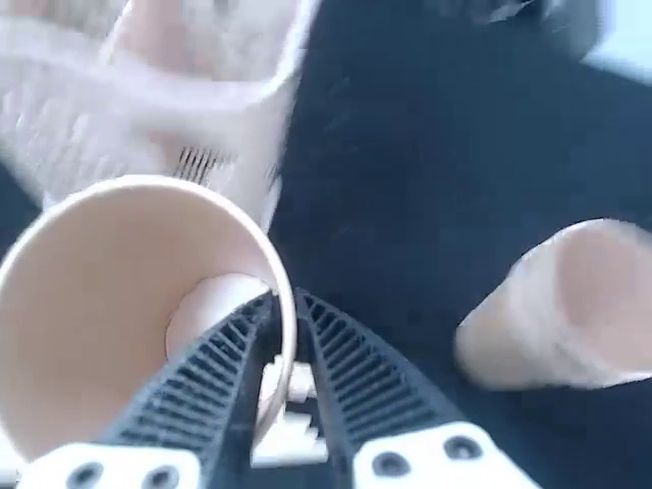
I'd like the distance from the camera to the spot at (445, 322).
313 mm
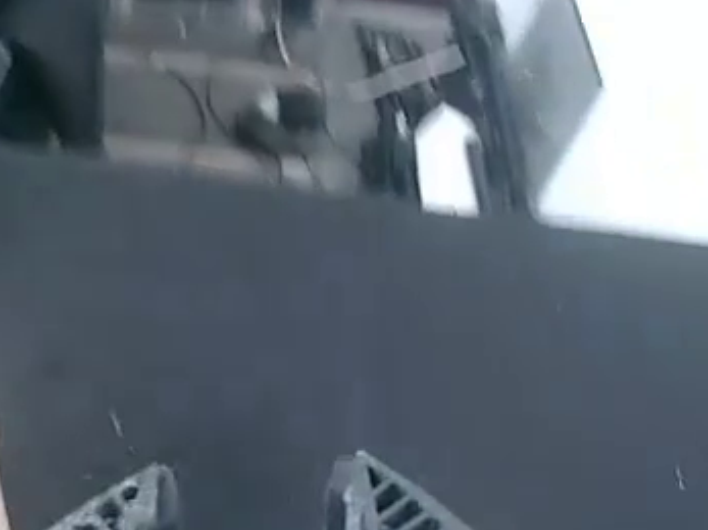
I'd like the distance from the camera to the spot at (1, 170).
464 mm
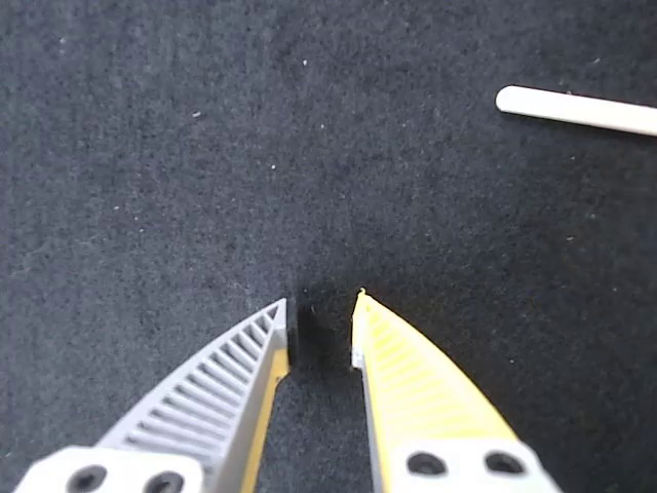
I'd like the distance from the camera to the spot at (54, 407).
135 mm
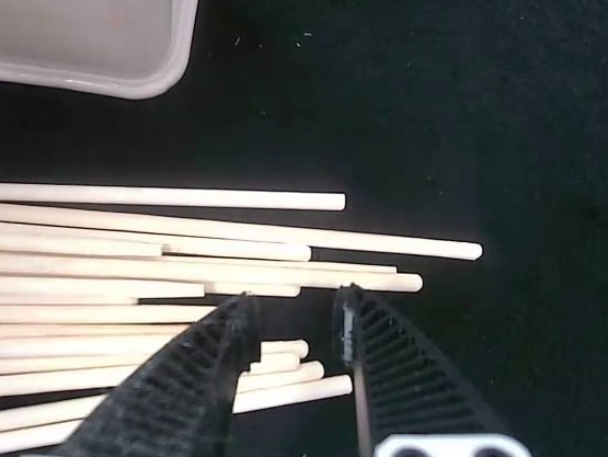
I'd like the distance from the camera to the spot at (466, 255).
169 mm
